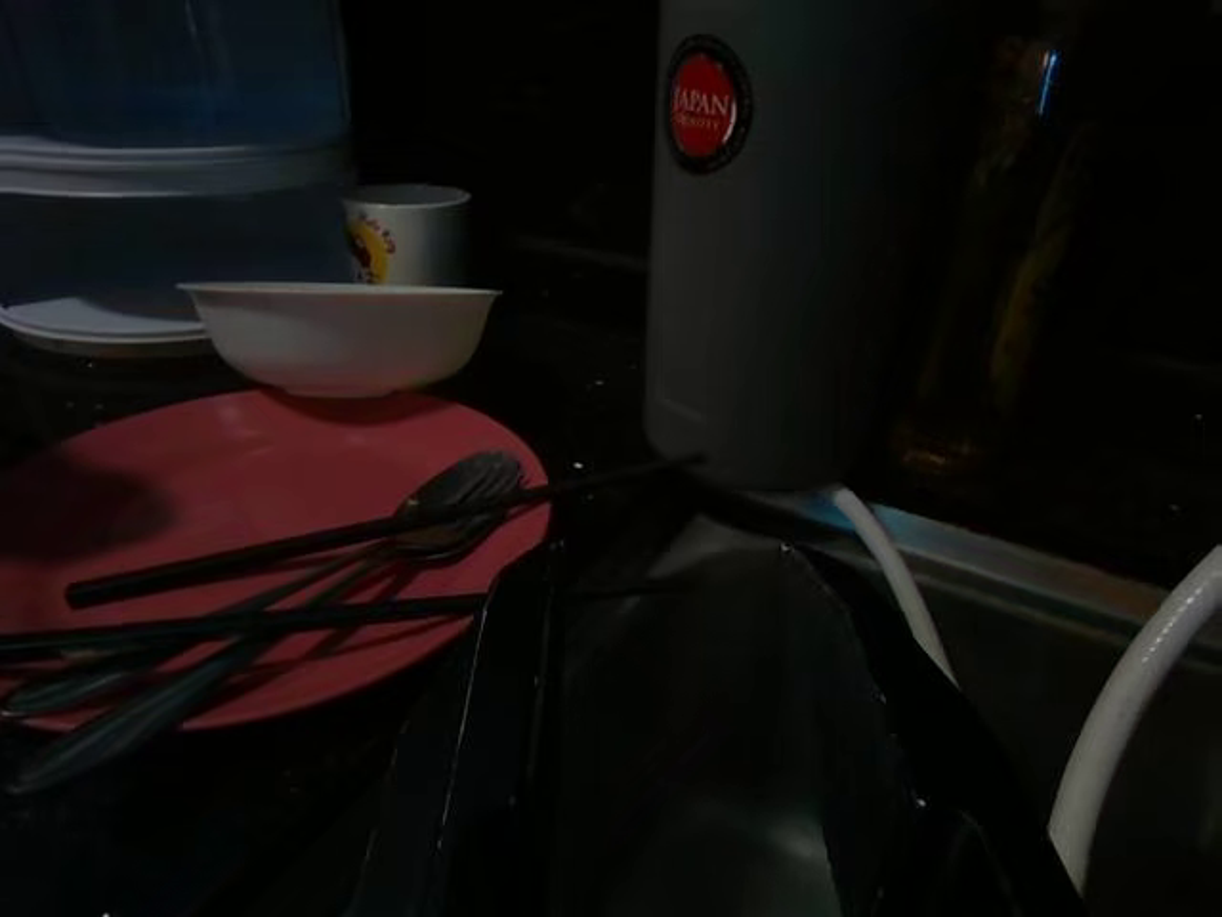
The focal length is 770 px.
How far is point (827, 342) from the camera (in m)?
0.316
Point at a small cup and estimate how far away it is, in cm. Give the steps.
Position in the image: (405, 228)
Opposite edges: (348, 235), (466, 235)
Apparent size = 466 − 348 = 118 px
True size ≈ 7.5 cm
Distance from the camera = focal length × true size ÷ apparent size = 770 × 7.5 ÷ 118 = 48.9 cm
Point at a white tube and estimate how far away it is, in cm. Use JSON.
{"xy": [1169, 631], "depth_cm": 20.9}
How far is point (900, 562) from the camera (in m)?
0.342
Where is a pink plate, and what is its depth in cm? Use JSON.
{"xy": [218, 472], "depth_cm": 33.9}
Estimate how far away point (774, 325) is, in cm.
31.2
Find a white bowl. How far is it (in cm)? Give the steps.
Position in the image: (308, 339)
Opposite edges: (212, 340), (478, 340)
Apparent size = 478 − 212 = 266 px
True size ≈ 12.4 cm
Distance from the camera = focal length × true size ÷ apparent size = 770 × 12.4 ÷ 266 = 35.9 cm
